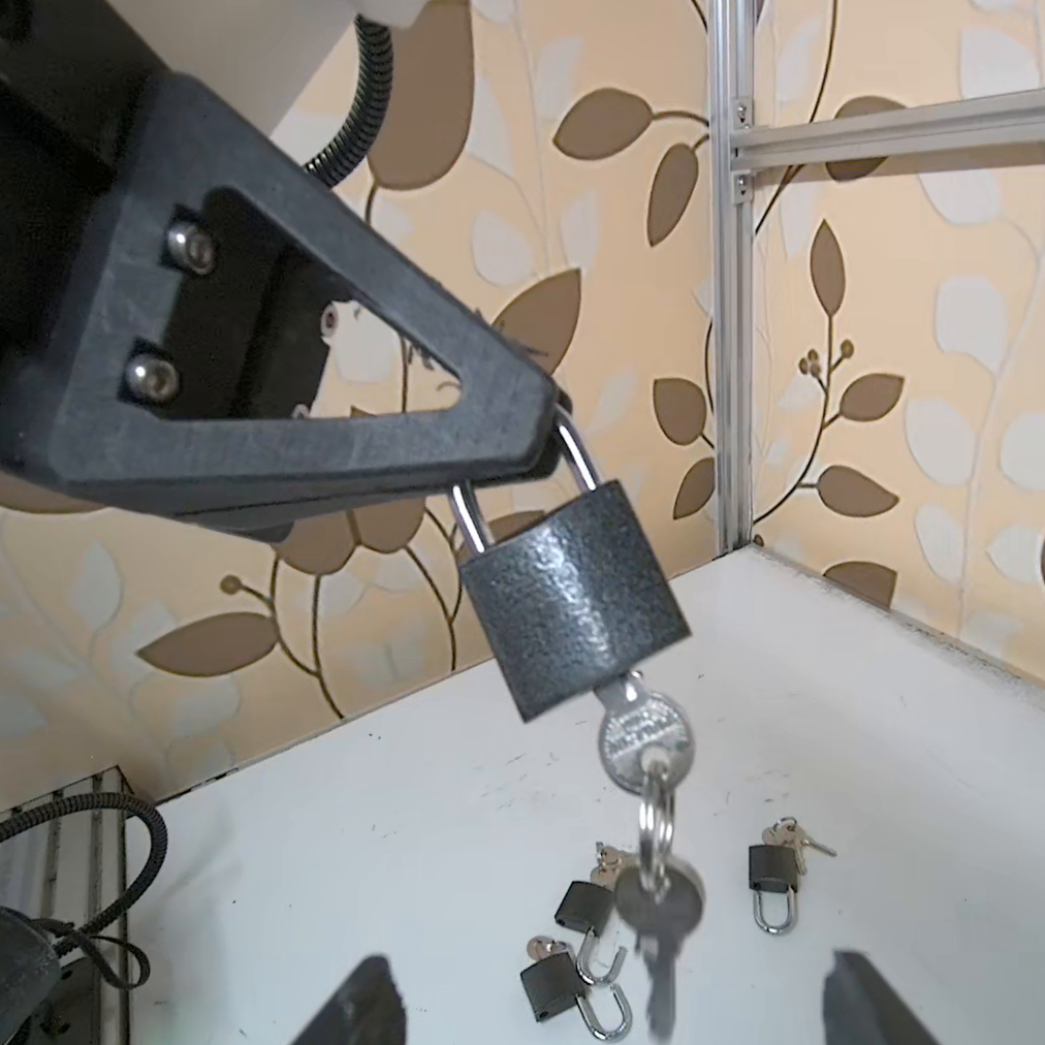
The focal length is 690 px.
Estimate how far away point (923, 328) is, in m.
0.643
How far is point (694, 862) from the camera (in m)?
0.493
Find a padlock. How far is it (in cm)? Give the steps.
Position in the image: (572, 594)
Opposite edges: (469, 596), (636, 516)
Apparent size = √((636 − 469)² + (596 − 516)²) = 185 px
Actual size ≈ 3.1 cm
Distance from the camera = focal length × actual size ÷ apparent size = 690 × 3.1 ÷ 185 = 11.6 cm
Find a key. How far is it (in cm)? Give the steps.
Position in the image: (647, 723)
Opposite edges: (598, 739), (688, 723)
Apparent size = √((688 − 598)² + (739 − 723)²) = 91 px
Actual size ≈ 1.6 cm
Distance from the camera = focal length × actual size ÷ apparent size = 690 × 1.6 ÷ 91 = 12.1 cm
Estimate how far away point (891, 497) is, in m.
0.730
